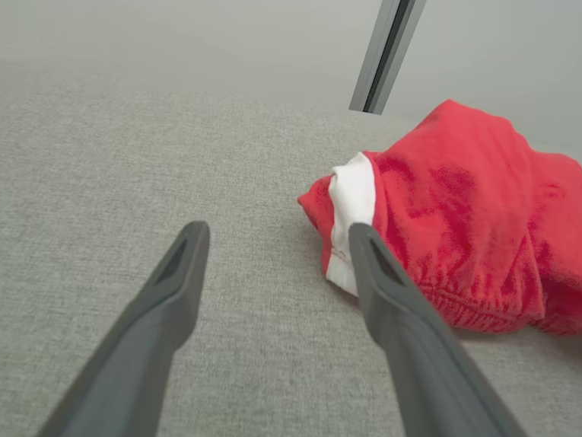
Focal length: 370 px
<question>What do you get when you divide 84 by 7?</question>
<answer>Dividing 84 by 7 gives 12.</answer>
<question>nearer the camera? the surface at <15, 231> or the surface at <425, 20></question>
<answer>surface at <15, 231></answer>
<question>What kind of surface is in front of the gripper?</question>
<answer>It is a flat surface covered in greyish woven fabric.</answer>
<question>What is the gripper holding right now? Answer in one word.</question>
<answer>Nothing</answer>
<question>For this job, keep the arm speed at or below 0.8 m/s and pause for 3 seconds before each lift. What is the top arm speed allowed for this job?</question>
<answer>The top arm speed allowed is 0.8 m/s.</answer>
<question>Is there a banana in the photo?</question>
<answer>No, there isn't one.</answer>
